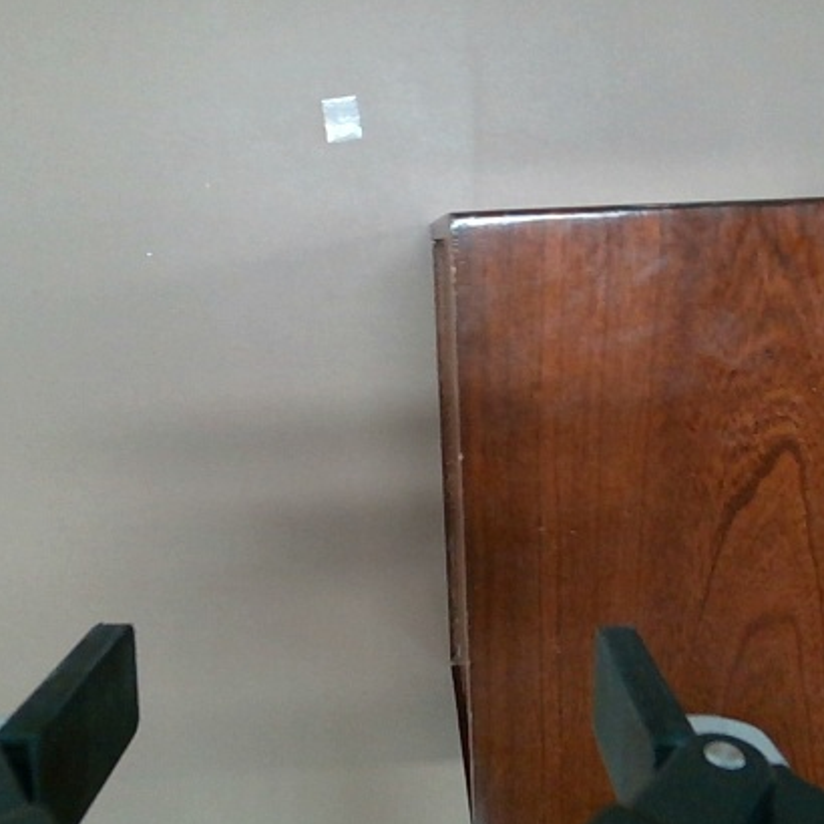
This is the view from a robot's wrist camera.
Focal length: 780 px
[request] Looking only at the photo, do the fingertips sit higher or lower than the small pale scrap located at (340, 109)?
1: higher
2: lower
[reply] 2
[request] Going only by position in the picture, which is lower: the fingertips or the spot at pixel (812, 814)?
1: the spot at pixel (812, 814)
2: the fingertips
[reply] 1
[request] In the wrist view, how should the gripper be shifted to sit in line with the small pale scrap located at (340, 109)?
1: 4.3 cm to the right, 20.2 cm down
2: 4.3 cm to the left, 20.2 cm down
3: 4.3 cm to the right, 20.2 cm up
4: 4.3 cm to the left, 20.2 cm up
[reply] 4
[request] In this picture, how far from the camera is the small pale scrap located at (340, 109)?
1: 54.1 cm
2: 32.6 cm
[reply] 1
